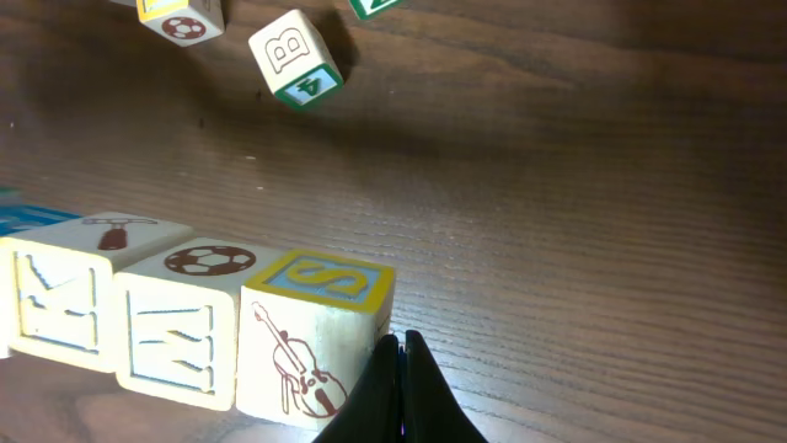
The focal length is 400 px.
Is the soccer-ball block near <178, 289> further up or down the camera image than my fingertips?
up
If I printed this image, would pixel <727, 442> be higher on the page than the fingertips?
no
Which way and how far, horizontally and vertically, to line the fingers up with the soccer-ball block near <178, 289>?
left 4.6 cm and up 2.1 cm
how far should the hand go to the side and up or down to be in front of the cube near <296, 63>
left 4.3 cm and up 6.1 cm
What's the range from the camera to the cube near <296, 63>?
about 18.0 cm
